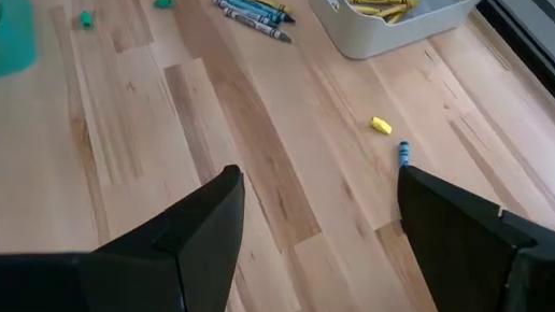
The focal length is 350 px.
To align with the gripper, the yellow stub at (x=379, y=125) must be shifted in the image frame to the left.
As seen in the photo, from the blue crayon at (x=402, y=143) the gripper is off to the left.
